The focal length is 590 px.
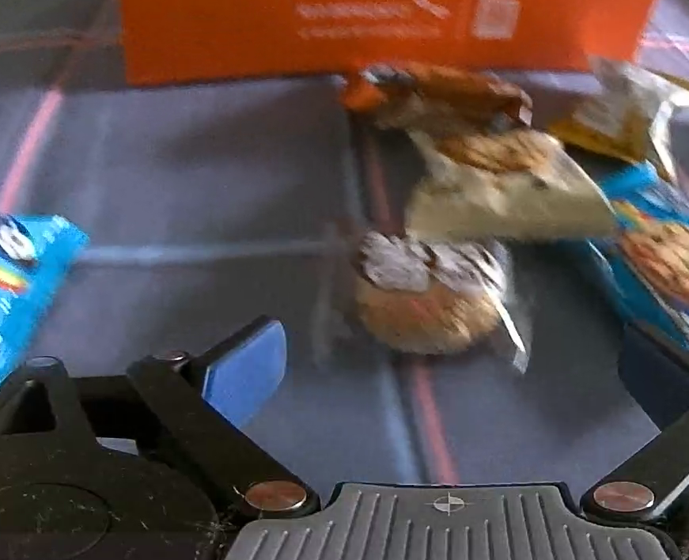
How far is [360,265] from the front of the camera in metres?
0.179

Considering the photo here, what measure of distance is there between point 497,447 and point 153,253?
13.7 cm

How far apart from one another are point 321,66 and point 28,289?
0.178 meters

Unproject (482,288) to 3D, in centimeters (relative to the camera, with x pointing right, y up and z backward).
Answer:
(4.1, -0.3, -17.5)

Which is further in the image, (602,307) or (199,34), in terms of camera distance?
(199,34)

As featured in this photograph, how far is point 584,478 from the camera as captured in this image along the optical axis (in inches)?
6.39

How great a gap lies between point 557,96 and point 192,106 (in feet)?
0.616

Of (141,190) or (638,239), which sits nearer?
(638,239)

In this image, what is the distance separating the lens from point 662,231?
19.6cm

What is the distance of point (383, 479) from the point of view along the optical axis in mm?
164

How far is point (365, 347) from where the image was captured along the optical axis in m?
0.192

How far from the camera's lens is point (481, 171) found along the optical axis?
0.640 feet

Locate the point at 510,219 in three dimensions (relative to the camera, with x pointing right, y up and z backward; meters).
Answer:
(0.054, 0.019, -0.186)

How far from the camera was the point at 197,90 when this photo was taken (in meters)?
0.277

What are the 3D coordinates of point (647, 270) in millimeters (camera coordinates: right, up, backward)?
(103, 1, -184)

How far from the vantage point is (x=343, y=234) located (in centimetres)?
22.3

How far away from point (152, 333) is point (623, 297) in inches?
6.33

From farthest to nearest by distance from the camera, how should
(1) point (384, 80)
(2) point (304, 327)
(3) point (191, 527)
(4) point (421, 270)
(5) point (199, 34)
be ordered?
1. (5) point (199, 34)
2. (1) point (384, 80)
3. (2) point (304, 327)
4. (4) point (421, 270)
5. (3) point (191, 527)

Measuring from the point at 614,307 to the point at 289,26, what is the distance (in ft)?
0.627

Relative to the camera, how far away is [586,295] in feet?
0.677

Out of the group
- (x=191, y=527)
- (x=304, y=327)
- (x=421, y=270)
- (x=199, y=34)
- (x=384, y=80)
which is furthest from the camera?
(x=199, y=34)

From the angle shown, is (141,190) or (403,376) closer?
(403,376)

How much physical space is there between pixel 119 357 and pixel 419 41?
0.670 ft
